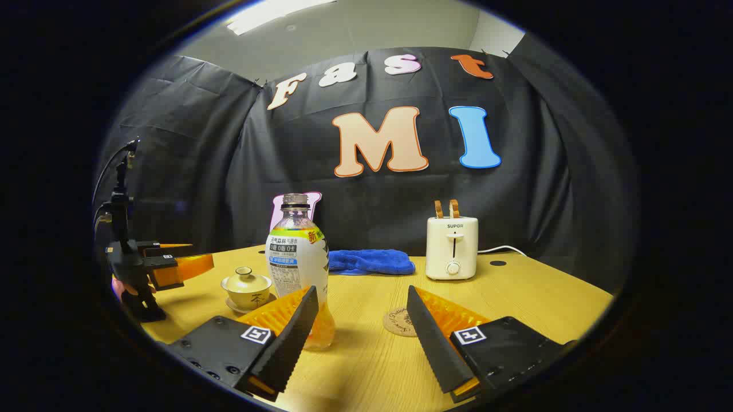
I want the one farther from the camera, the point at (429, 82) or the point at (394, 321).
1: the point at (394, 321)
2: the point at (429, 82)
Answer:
2
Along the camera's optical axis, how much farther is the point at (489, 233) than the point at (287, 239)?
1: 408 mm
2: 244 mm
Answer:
1
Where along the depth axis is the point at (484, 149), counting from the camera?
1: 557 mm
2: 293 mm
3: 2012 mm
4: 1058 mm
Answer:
1
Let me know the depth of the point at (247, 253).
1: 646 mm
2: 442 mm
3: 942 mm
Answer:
1
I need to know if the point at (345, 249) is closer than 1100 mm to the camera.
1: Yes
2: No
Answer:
1
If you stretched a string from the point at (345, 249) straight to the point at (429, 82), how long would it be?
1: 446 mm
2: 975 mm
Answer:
2
